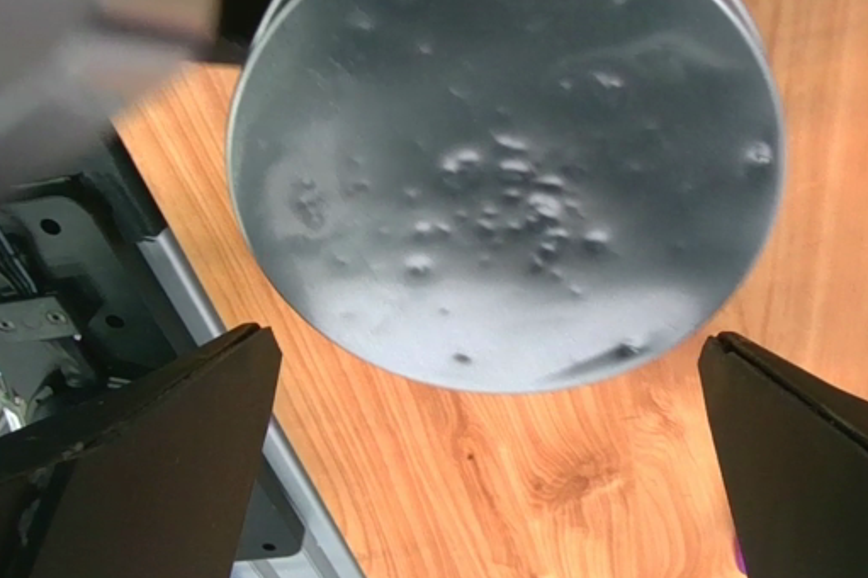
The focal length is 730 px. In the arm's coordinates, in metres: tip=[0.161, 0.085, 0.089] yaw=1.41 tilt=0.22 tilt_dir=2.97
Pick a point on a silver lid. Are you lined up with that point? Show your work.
Silver lid: at (508, 119)
Where the gripper would land: (488, 338)
Gap right in the picture ≈ 0.004 m
Gap up in the picture ≈ 0.056 m
Picture right, in the arm's axes = (cos(yaw), sin(yaw)) = (cos(1.41), sin(1.41)) = (0.160, 0.987)
Picture up, in the arm's axes = (-sin(yaw), cos(yaw)) = (-0.987, 0.160)
Move = gap right × picture right + gap up × picture up = 0.004 × (0.160, 0.987) + 0.056 × (-0.987, 0.160) = (-0.055, 0.013) m
New position = tip + move = (0.161, 0.085) + (-0.055, 0.013) = (0.106, 0.098) m
Distance to move = √((-0.055)² + 0.013²) = 0.057 m
Lined up (within 0.02 m)? 0.057 ≥ 0.02, so no
